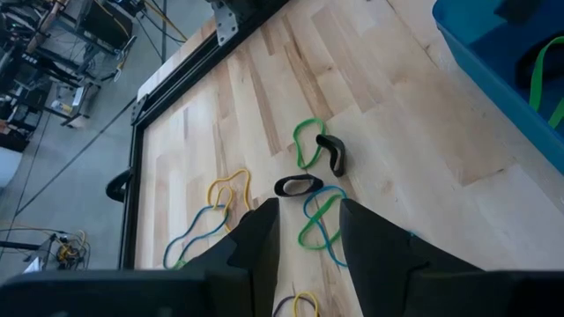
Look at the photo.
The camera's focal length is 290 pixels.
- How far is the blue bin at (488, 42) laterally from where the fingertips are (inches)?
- right: 7.3 in
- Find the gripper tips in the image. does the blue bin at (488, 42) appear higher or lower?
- higher
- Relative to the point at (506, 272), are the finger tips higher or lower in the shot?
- higher
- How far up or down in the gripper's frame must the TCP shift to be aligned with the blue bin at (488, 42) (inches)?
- up: 2.8 in
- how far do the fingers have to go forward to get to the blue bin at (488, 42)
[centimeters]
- 19.6 cm
